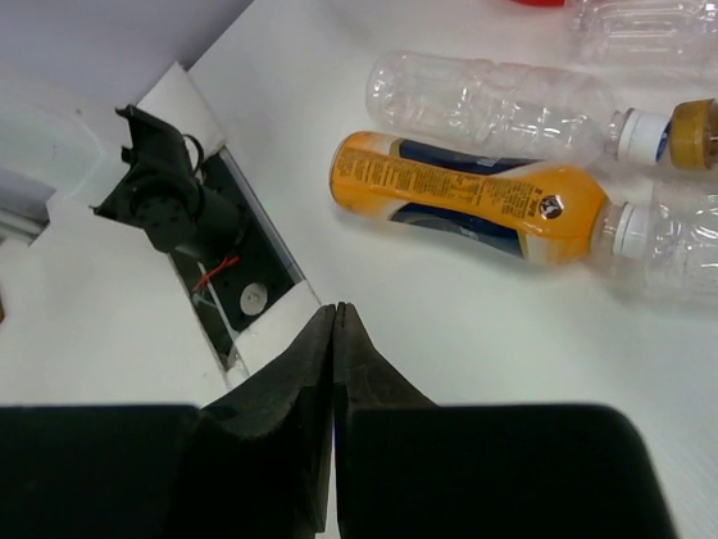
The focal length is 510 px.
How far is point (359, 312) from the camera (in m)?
0.401
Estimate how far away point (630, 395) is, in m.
0.292
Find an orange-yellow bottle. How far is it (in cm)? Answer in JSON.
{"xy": [541, 213], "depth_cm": 29.3}
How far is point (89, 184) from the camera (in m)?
0.353
